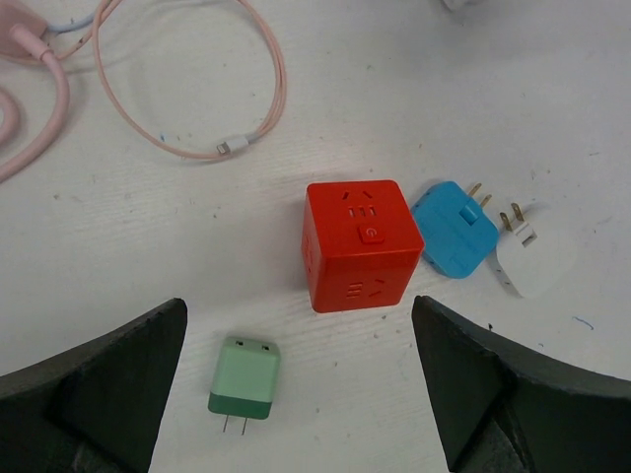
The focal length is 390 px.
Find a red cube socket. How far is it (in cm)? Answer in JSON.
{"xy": [362, 241], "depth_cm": 20.7}
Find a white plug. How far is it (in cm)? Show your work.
Location: (535, 251)
Opposite edges: (500, 214), (556, 280)
Span in pixels = √((556 − 500)² + (280 − 214)²) = 87 px
Real span ≈ 7.0 cm
Depth = focal length × real span ÷ span in pixels = 390 × 7.0 ÷ 87 = 31.4 cm
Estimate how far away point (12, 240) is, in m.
0.243
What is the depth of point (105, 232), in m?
0.254
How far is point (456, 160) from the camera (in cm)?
30.1
